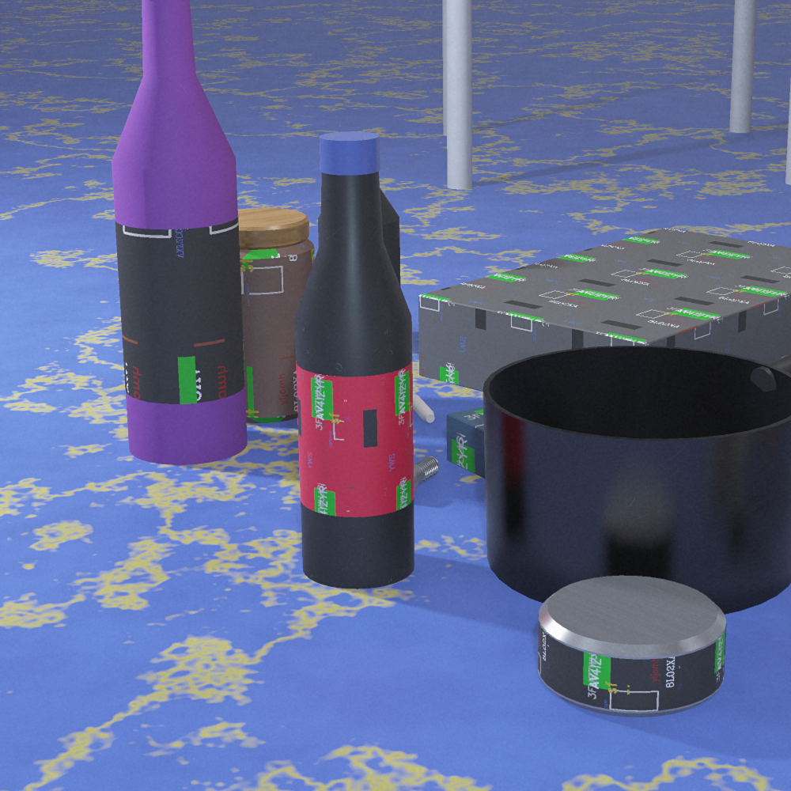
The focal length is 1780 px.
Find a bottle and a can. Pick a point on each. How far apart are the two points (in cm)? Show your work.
Bottle: at (354, 384), depth ≈ 89.2 cm
Can: at (631, 645), depth ≈ 77.5 cm
Offset in the image plane ≈ 16.8 cm
Depth offset = 89.2 − 77.5 = 11.7 cm
Total distance = √(offset in the image plane² + depth offset²) = √(16.8² + 11.7²) = 20.5 cm
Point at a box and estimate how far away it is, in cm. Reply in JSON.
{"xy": [613, 304], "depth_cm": 124.2}
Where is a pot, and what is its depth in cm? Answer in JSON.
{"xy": [640, 486], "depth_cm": 86.0}
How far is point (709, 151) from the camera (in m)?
2.214
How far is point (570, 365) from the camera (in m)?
1.007
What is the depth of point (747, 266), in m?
1.347
